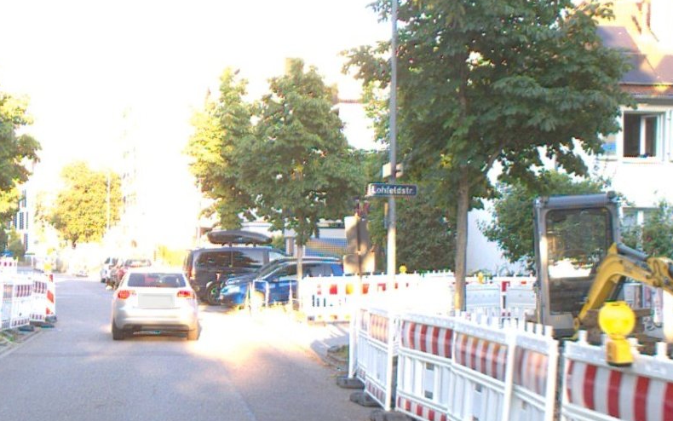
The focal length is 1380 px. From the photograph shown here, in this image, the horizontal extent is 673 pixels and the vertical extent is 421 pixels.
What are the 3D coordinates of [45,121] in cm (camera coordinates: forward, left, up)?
(3918, 837, 247)

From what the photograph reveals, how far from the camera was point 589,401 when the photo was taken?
8.28m

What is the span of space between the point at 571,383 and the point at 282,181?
33.6m

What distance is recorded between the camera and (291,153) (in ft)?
131

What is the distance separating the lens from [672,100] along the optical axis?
3956 cm

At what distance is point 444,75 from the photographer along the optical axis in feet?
79.6

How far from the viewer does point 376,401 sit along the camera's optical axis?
15652mm

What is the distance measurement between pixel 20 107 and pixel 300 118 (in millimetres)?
7997

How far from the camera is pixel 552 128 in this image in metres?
21.9

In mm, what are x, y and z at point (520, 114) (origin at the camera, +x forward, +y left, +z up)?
(22438, -2909, 1451)

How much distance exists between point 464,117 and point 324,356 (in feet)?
14.8

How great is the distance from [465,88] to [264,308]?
58.4 ft

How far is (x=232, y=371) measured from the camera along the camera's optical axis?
19.6 metres

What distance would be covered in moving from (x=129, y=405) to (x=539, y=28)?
11108 mm

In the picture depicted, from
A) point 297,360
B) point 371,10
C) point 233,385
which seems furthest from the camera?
point 371,10

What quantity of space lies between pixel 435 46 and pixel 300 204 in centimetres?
1652

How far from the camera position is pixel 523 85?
22.0m

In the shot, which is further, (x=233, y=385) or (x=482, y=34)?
(x=482, y=34)

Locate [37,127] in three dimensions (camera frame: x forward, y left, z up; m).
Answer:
(39.13, 8.59, 2.30)

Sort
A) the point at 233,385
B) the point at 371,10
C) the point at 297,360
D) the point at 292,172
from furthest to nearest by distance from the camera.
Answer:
the point at 292,172
the point at 371,10
the point at 297,360
the point at 233,385

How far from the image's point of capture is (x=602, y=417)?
811 cm

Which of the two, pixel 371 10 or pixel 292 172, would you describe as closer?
pixel 371 10
